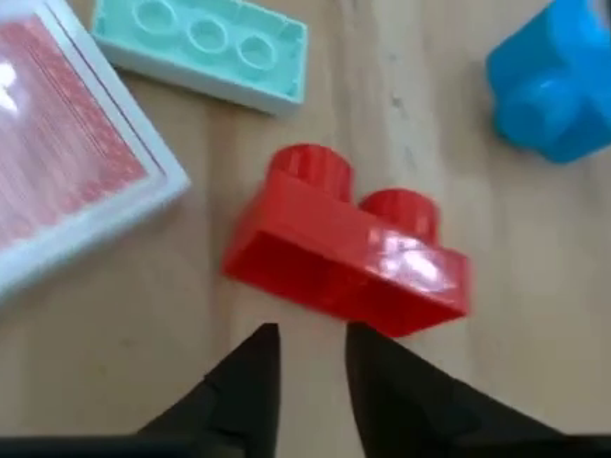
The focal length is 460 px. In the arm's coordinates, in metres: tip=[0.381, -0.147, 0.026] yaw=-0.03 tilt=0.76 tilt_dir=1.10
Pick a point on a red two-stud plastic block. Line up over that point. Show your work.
Red two-stud plastic block: pixel (353, 263)
Going straight down, the gripper lands at: (270, 349)
Offset right in the image ≈ 0.009 m
Offset up in the image ≈ 0.017 m
Image right, in the arm's axes = (cos(yaw), sin(yaw)) = (cos(-0.03), sin(-0.03)) = (1.000, -0.030)
Image up, in the arm's axes = (-sin(yaw), cos(yaw)) = (0.030, 1.000)
Move = offset right * image right + offset up * image up = 0.009 * (1.000, -0.030) + 0.017 * (0.030, 1.000) = (0.010, 0.017) m
New position = tip + move = (0.381, -0.147) + (0.010, 0.017) = (0.391, -0.130) m
Length of the move = sqrt(0.010^2 + 0.017^2) = 0.01972 m
Lined up already (within 0.02 m)? 0.01972 < 0.02, so yes
